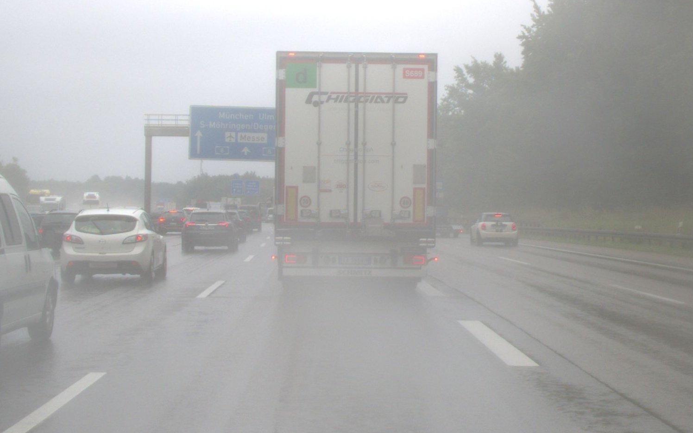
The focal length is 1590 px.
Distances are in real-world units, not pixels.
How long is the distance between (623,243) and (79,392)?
63.3m

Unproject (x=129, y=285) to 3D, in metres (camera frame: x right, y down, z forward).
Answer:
(-4.08, 1.31, 29.94)

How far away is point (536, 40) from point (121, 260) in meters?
9.32

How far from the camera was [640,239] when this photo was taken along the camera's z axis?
245 ft

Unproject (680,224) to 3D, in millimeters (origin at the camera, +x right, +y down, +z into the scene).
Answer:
(15194, 348, 72022)

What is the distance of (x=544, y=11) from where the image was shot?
2508 centimetres

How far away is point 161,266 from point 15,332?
1491cm

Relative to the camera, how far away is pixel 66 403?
1215 centimetres

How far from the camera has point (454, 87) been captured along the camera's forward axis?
82.9 feet

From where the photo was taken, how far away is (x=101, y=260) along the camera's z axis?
2988 centimetres

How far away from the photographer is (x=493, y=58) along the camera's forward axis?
993 inches

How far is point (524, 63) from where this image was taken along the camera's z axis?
25310 mm

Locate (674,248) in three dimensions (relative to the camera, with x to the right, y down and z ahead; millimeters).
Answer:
(13264, 1295, 64105)

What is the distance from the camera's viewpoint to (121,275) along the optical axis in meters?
29.9

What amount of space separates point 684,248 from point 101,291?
121ft

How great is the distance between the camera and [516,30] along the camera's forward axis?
2507 cm
